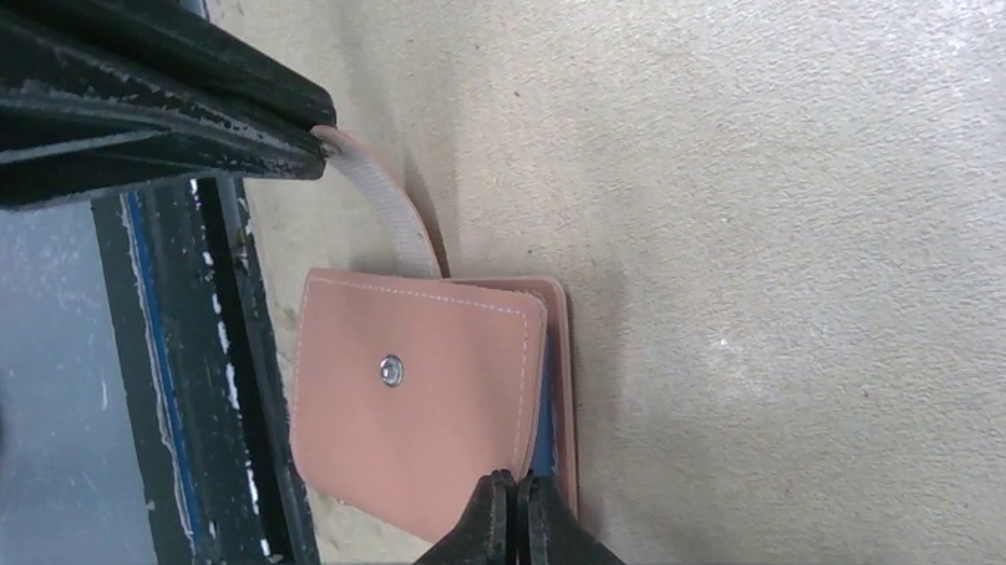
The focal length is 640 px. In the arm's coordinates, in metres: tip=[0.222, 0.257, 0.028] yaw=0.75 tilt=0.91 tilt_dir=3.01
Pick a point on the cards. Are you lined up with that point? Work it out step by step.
Cards: pixel (543, 431)
Spot straight below the gripper: (577, 483)
Offset right in the picture ≈ 0.000 m
Offset up in the picture ≈ 0.016 m
Picture right, in the arm's axes = (cos(yaw), sin(yaw)) = (cos(0.75), sin(0.75)) = (0.732, 0.682)
Picture up, in the arm's axes = (-sin(yaw), cos(yaw)) = (-0.682, 0.732)
Move = offset right · picture right + offset up · picture up = 0.000 · (0.732, 0.682) + 0.016 · (-0.682, 0.732) = (-0.011, 0.012) m
New position = tip + move = (0.222, 0.257) + (-0.011, 0.012) = (0.211, 0.269) m
Length of the move = √((-0.011)² + 0.012²) = 0.016 m
Lined up (within 0.02 m)? 0.016 < 0.02, so yes
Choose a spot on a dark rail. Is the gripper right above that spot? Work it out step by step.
Dark rail: pixel (210, 357)
Spot straight below the gripper: (577, 483)
Offset right in the picture ≈ -0.197 m
Offset up in the picture ≈ 0.022 m
Picture right, in the arm's axes = (cos(yaw), sin(yaw)) = (cos(0.75), sin(0.75)) = (0.732, 0.682)
Picture up, in the arm's axes = (-sin(yaw), cos(yaw)) = (-0.682, 0.732)
Move = offset right · picture right + offset up · picture up = -0.197 · (0.732, 0.682) + 0.022 · (-0.682, 0.732) = (-0.159, -0.118) m
New position = tip + move = (0.222, 0.257) + (-0.159, -0.118) = (0.063, 0.139) m
Length of the move = √((-0.159)² + (-0.118)²) = 0.198 m
Lined up (within 0.02 m)? 0.198 ≥ 0.02, so no
